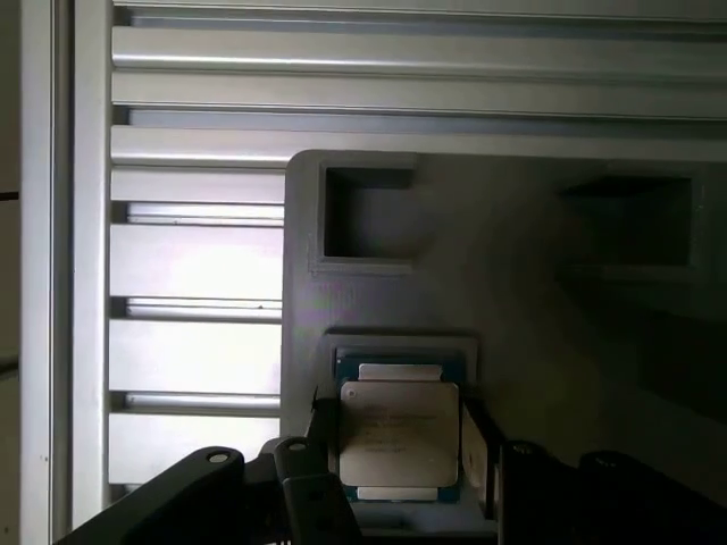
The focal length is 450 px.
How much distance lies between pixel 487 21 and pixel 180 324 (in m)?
0.178

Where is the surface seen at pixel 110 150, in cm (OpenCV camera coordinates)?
(-10.4, -5.2, 18.3)

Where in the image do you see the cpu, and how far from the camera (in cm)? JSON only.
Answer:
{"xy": [399, 427], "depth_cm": 15.7}

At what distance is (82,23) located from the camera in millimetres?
180

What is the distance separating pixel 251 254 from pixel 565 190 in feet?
0.419

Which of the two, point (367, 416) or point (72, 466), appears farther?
point (72, 466)

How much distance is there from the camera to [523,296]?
17.8 centimetres

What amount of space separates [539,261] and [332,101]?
10.5cm

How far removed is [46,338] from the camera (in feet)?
0.602

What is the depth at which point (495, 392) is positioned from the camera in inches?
7.07

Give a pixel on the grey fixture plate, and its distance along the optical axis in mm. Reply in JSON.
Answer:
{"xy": [511, 262], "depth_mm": 178}

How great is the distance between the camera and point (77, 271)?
184 mm

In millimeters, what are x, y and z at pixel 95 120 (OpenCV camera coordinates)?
(-110, -64, 182)

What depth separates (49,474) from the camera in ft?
0.610

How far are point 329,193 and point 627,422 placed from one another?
15.0 centimetres

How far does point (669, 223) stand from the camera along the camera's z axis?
150 millimetres

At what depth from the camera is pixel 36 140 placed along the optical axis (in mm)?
181

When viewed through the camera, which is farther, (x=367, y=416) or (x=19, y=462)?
(x=19, y=462)
